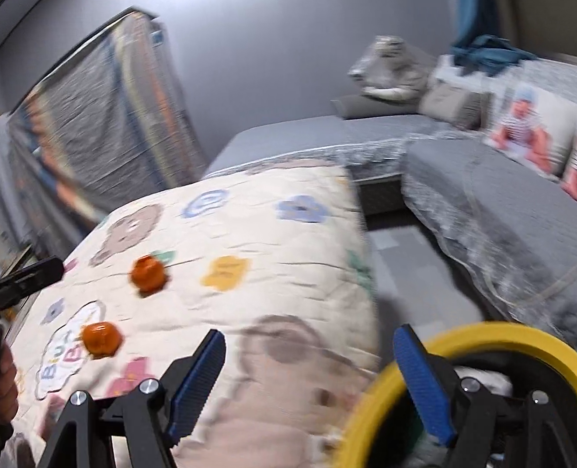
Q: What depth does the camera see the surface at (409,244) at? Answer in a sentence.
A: The depth is 113.4cm.
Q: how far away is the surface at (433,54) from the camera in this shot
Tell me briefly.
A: Estimated at 155.9cm.
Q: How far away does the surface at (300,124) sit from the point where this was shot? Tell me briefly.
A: Around 173.7cm.
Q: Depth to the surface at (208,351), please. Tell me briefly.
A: Roughly 9.4cm.
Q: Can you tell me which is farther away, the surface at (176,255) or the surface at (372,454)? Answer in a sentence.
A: It would be the surface at (176,255).
